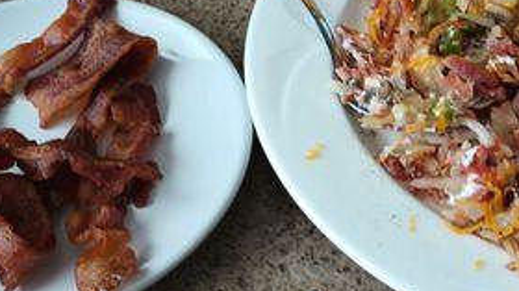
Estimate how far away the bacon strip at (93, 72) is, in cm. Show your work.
Opposite edges: (33, 107), (151, 38)
Real size ~ 5.8 cm
Size in the image = sqrt((151 - 33)**2 + (107 - 38)**2) = 137 px
Focal length ~ 870 px
Depth = focal length * real size / size in the image = 870 * 5.8 / 137 = 36.8 cm
